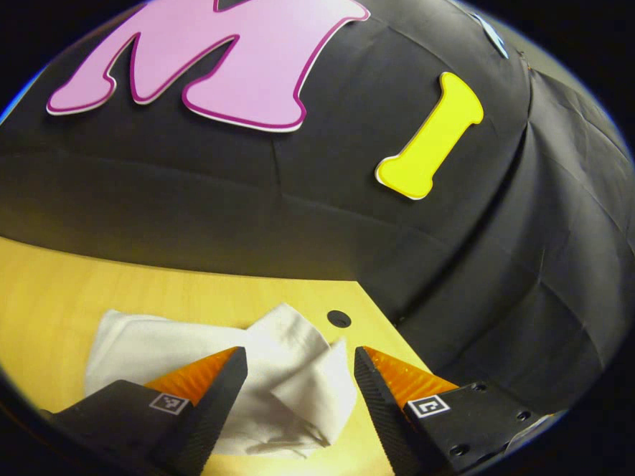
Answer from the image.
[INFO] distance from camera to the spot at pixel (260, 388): 8.7 inches
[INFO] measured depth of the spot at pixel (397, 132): 11.3 inches
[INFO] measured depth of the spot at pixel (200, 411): 2.2 inches
